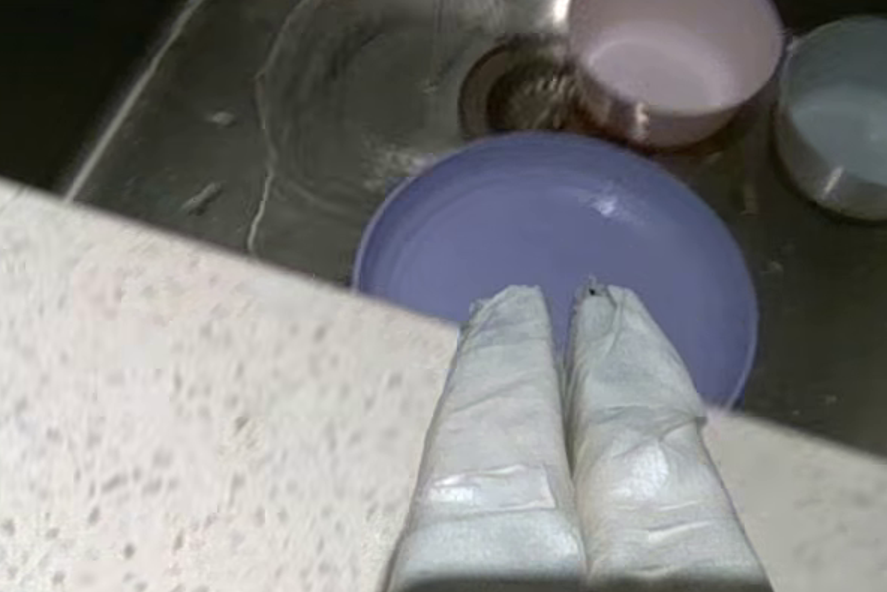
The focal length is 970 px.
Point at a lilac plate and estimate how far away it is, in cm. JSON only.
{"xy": [547, 210], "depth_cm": 52.0}
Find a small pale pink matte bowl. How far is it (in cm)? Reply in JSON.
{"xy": [673, 23], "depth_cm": 58.0}
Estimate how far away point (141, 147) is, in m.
0.54
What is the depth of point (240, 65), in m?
0.57
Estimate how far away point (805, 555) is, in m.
0.22
